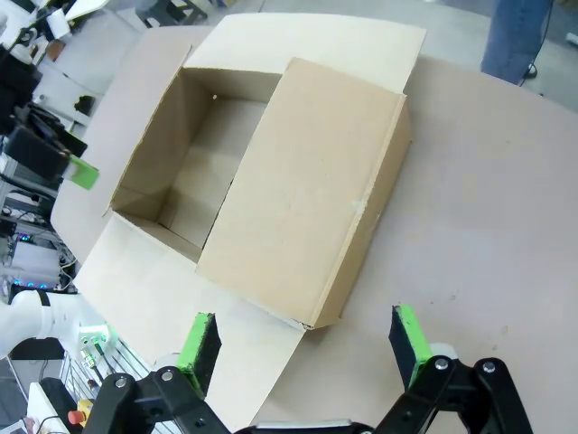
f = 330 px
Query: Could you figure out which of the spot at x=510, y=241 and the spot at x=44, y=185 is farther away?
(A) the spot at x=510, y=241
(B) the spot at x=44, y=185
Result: B
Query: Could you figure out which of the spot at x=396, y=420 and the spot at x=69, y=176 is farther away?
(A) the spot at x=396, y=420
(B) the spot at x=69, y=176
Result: B
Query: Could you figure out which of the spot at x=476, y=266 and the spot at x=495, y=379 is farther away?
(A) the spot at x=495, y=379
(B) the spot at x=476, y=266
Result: B
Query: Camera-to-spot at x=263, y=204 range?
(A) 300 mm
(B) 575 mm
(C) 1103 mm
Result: A
